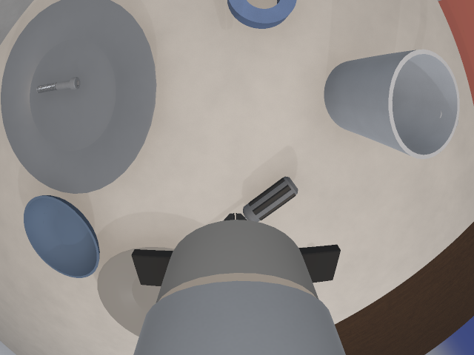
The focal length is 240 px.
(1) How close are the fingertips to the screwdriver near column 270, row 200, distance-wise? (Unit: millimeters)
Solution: approx. 67 millimeters
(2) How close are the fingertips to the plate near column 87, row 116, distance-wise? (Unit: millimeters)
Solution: approx. 175 millimeters
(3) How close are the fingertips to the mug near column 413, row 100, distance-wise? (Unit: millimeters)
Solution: approx. 180 millimeters
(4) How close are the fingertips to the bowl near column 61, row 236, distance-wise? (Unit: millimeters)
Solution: approx. 242 millimeters
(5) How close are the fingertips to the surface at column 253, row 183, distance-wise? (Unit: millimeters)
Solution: approx. 80 millimeters
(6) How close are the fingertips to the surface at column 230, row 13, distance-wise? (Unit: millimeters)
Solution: approx. 174 millimeters
